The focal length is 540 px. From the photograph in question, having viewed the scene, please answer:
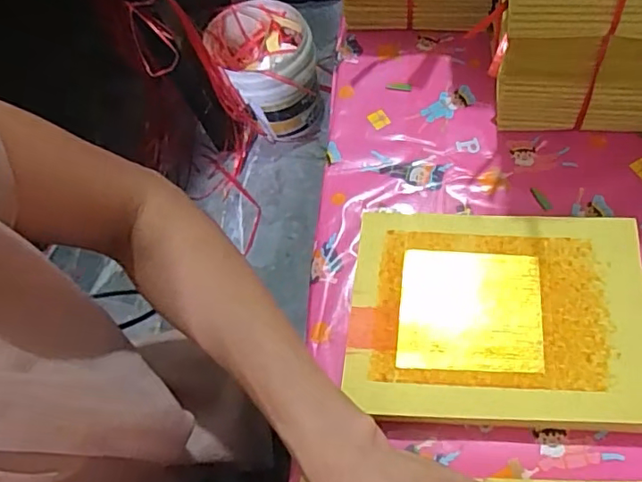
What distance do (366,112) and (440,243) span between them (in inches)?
6.85

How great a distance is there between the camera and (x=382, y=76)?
549 millimetres

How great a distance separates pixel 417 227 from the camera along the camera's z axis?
0.442 metres

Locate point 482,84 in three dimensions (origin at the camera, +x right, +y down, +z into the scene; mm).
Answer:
(164, -160, 514)

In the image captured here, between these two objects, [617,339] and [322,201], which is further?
[322,201]

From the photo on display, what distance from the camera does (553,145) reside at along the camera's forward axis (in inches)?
18.75

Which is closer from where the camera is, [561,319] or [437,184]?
[561,319]

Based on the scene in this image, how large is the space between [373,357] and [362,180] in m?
0.173

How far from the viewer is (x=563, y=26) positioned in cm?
35.8

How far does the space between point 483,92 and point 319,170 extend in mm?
954

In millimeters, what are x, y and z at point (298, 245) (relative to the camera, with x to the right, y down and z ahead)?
(-44, 6, 1357)

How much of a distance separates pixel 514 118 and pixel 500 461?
0.298 m

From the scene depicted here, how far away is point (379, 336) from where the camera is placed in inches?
16.12

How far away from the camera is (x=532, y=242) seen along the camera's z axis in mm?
415

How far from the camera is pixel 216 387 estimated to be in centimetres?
54.0

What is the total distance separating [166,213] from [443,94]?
293mm

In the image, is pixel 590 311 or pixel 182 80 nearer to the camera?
pixel 590 311

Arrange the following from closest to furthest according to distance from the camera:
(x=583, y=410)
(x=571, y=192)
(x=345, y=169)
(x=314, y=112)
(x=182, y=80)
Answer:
1. (x=583, y=410)
2. (x=571, y=192)
3. (x=345, y=169)
4. (x=182, y=80)
5. (x=314, y=112)

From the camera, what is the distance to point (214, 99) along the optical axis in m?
1.339

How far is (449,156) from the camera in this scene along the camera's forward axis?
1.622 ft

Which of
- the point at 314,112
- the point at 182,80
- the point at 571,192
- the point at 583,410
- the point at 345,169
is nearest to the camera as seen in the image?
the point at 583,410

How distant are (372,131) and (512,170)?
0.143 metres

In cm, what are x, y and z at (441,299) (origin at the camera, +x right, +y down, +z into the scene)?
(9.6, 4.5, 41.4)
